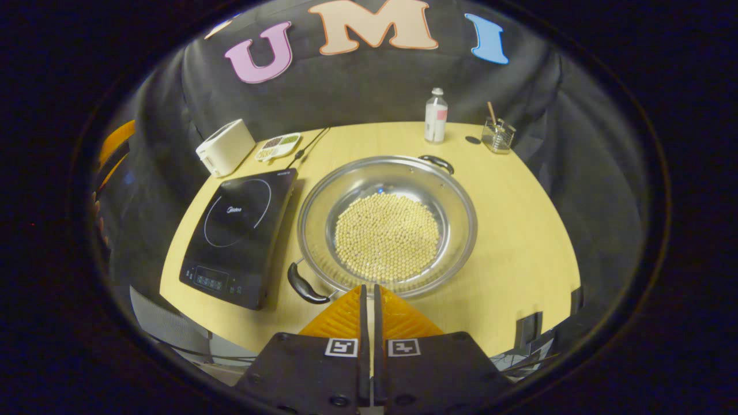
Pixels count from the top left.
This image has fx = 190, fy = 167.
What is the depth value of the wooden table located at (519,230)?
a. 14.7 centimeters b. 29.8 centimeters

b.

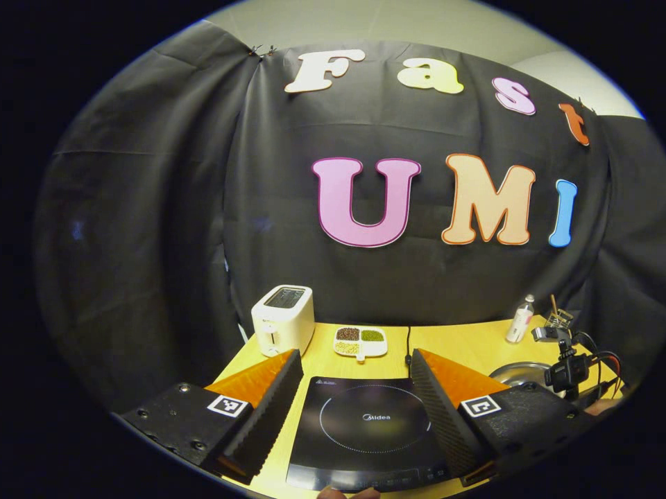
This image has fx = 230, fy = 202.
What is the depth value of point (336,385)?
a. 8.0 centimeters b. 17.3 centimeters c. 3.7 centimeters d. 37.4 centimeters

d.

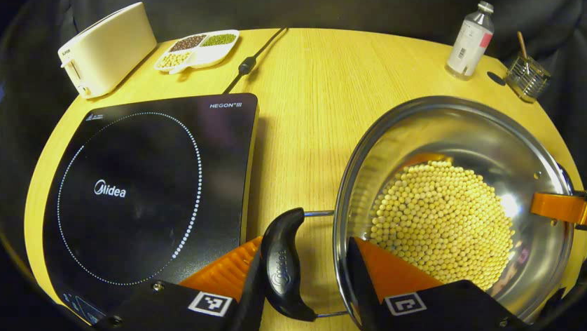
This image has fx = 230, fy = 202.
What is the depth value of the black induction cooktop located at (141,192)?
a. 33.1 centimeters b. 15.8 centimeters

b.

